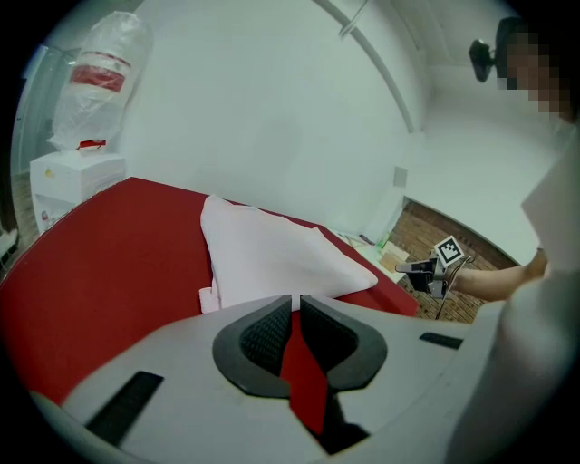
[INFO] closest to lens, the cloth @ (272, 258) or the spot at pixel (284, 329): The spot at pixel (284, 329)
[INFO] the spot at pixel (261, 235) camera distance: 0.420 m
[INFO] farther one between the spot at pixel (281, 210) and the spot at pixel (222, 188): The spot at pixel (281, 210)
[INFO] the spot at pixel (376, 145) depth (from camera): 0.925 m
[INFO] d(the spot at pixel (267, 283), the cloth @ (272, 258)): 0.086 m
